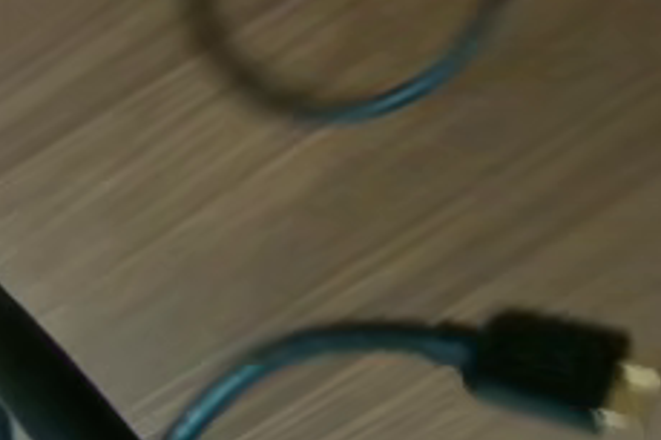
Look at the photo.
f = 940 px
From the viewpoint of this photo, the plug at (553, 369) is 30.0 centimeters away.
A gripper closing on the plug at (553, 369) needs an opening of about 3.1 centimeters.
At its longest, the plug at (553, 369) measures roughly 5.9 centimeters.
